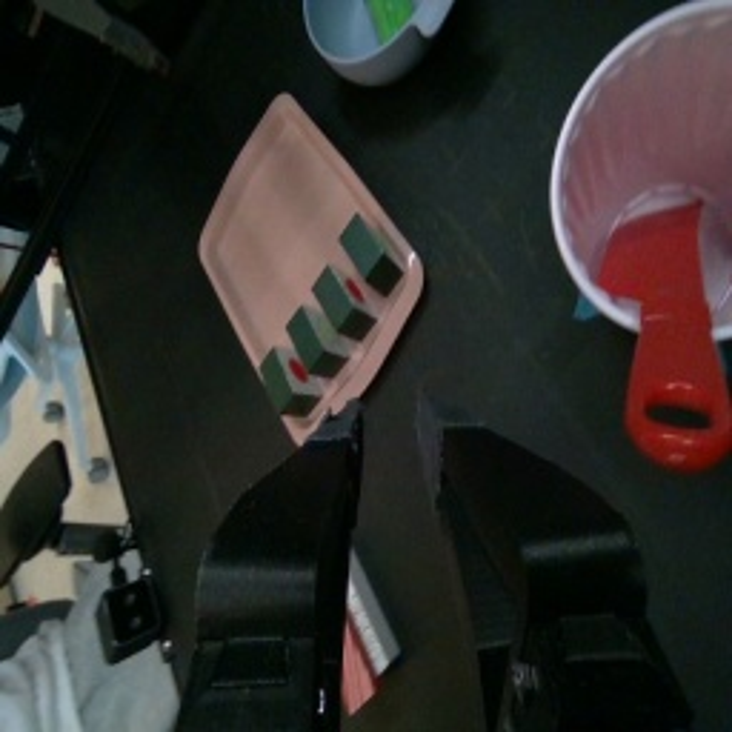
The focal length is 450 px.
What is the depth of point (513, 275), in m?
0.307
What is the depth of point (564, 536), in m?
0.073
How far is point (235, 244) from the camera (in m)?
0.440
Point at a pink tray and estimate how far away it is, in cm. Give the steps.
Location: (281, 215)
Edge pixels: (228, 315), (375, 205)
Apparent span = sqrt((375 - 228)^2 + (315 - 205)^2) = 184 px
True span ≈ 16.4 cm
Distance = focal length * true span / apparent span = 450 * 16.4 / 184 = 40.1 cm
